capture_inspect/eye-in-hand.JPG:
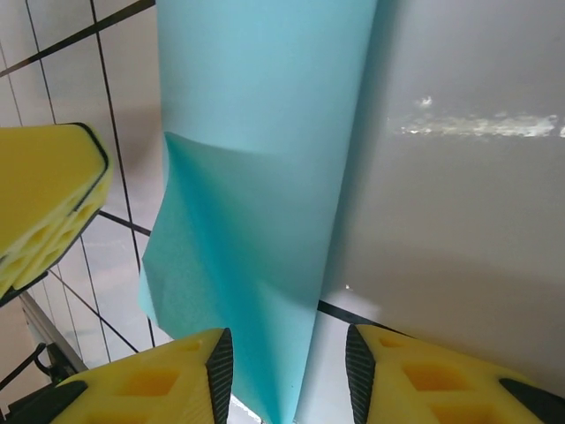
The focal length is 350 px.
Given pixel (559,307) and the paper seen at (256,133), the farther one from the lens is the paper seen at (256,133).
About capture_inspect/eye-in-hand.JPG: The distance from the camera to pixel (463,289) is 7.7 cm.
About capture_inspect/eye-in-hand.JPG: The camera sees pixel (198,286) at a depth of 15.2 cm.
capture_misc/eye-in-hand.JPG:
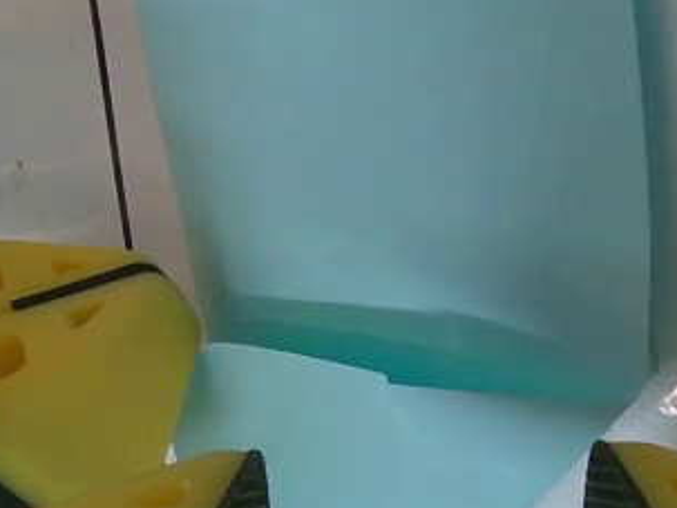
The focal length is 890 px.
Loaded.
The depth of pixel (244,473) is 8.7 cm.
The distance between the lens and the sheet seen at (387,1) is 11.5 cm.
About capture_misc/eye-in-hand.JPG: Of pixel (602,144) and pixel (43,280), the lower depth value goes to pixel (602,144).
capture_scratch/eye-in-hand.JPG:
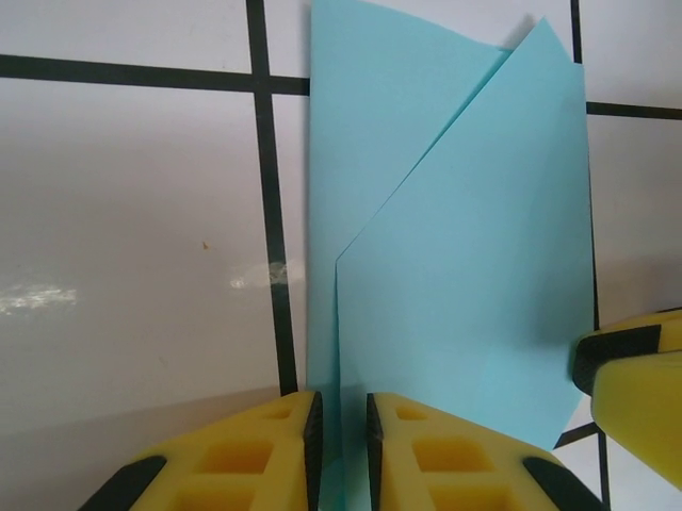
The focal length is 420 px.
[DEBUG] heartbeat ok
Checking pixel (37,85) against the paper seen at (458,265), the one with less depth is pixel (37,85).
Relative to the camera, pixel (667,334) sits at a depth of 11.7 cm.
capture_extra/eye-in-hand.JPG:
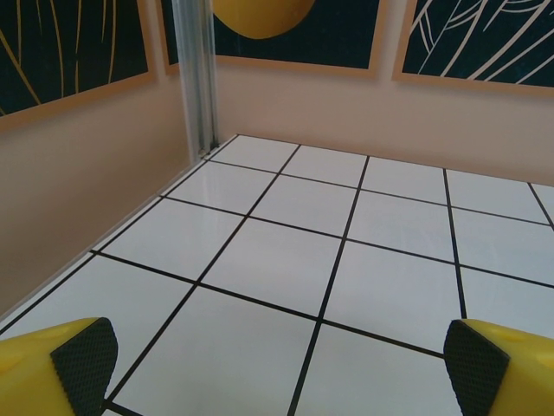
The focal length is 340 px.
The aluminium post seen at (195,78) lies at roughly 47.0 cm from the camera.
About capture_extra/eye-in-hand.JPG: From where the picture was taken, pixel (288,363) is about 21.7 cm away.
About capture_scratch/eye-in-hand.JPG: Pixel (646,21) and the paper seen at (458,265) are 11.4 cm apart.
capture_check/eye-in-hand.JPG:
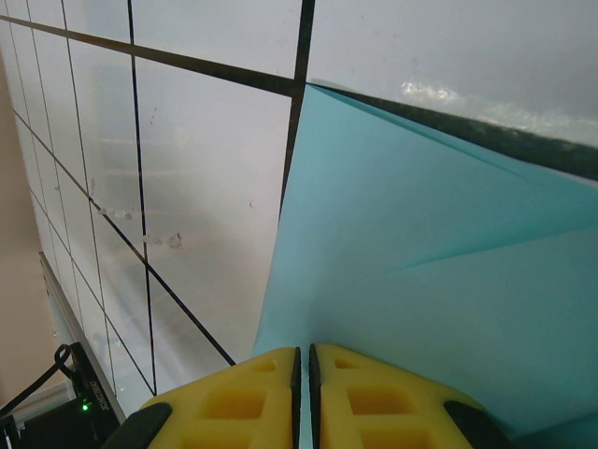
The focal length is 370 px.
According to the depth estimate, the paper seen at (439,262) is 6.6 cm from the camera.
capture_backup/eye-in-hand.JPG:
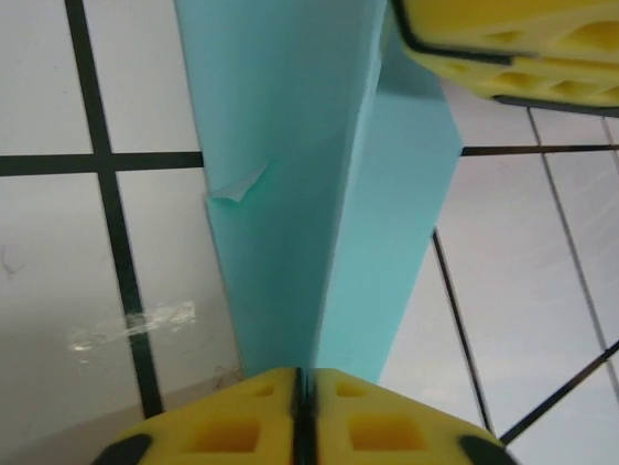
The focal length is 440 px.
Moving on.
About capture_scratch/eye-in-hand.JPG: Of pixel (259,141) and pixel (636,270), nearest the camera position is pixel (259,141).
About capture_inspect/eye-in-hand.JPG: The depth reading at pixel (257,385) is 14.6 cm.
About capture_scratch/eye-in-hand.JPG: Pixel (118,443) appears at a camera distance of 7.9 cm.
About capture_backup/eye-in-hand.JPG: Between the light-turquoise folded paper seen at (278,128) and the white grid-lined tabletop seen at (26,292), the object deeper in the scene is the light-turquoise folded paper.
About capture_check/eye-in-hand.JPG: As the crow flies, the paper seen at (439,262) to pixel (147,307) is 18.3 cm.
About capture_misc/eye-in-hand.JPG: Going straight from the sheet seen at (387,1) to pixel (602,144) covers 3.7 cm.
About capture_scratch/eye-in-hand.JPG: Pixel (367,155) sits 10.0 cm from the camera.
